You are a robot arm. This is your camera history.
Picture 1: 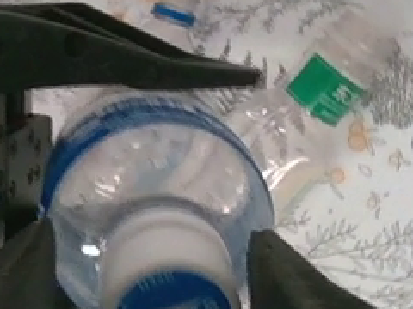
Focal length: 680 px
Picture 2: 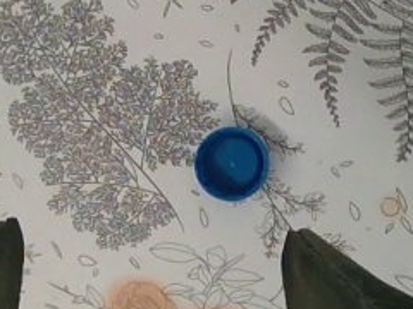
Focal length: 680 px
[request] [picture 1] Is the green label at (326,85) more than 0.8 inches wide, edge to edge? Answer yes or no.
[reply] Yes
